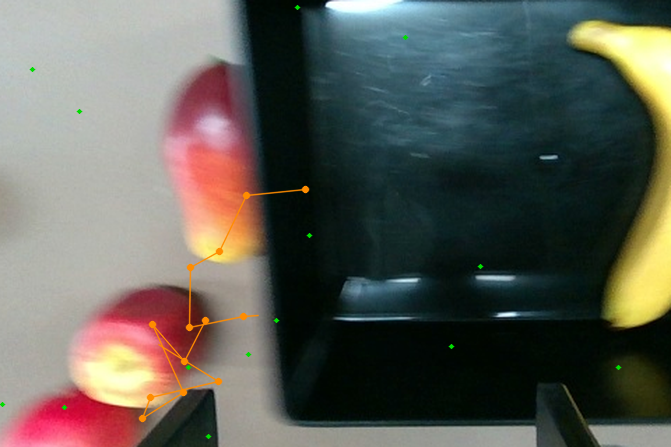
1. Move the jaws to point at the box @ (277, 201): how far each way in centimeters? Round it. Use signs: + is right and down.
(-6, -5)
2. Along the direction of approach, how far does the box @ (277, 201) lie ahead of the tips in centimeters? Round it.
13
